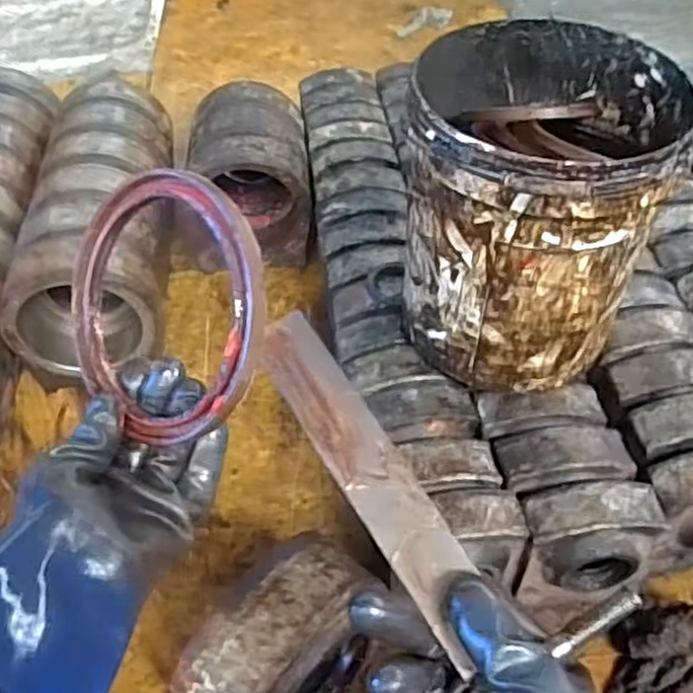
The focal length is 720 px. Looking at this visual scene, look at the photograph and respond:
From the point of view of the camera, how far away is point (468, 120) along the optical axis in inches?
34.07

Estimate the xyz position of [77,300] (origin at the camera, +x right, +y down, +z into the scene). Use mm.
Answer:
(-172, -29, 463)

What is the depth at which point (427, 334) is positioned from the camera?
2.965 feet

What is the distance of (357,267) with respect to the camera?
1.091 m

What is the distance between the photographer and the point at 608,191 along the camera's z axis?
2.123 feet

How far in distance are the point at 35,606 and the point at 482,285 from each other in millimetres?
563

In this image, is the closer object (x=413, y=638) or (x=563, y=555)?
(x=413, y=638)

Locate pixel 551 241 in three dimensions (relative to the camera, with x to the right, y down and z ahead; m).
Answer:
(0.202, -0.103, 0.712)

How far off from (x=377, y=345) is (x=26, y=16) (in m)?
1.750

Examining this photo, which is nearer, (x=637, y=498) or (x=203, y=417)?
(x=203, y=417)

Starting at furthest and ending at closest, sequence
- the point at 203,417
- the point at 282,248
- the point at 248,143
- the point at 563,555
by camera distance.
the point at 282,248, the point at 248,143, the point at 563,555, the point at 203,417

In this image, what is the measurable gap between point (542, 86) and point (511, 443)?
443mm

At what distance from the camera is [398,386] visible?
92.6 centimetres

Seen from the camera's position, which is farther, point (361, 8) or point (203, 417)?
point (361, 8)

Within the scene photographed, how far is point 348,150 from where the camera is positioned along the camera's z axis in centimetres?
128.1

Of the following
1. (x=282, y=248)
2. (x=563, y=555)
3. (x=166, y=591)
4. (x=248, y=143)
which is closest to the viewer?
(x=563, y=555)

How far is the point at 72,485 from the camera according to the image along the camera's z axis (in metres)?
0.392

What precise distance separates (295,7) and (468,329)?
1.605 meters

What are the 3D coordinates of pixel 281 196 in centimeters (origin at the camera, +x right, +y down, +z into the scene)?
(-12.2, -28.2, 135.5)

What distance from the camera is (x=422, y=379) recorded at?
0.934m

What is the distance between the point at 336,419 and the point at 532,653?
153 millimetres

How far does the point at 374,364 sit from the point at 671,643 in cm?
47.8

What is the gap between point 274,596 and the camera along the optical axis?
0.681 m
